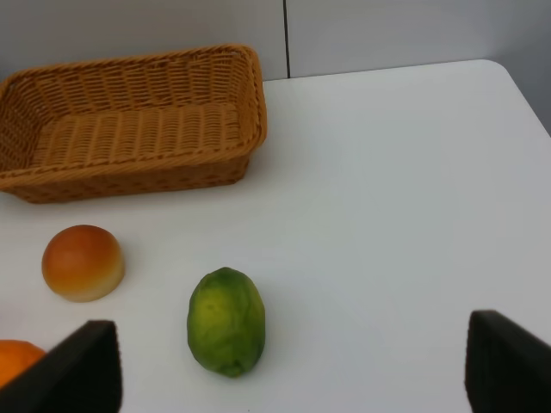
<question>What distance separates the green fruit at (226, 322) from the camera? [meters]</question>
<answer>~0.369 meters</answer>
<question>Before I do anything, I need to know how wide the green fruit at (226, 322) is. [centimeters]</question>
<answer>~5.7 centimeters</answer>
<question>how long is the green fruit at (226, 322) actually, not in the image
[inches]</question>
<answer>~3.2 inches</answer>
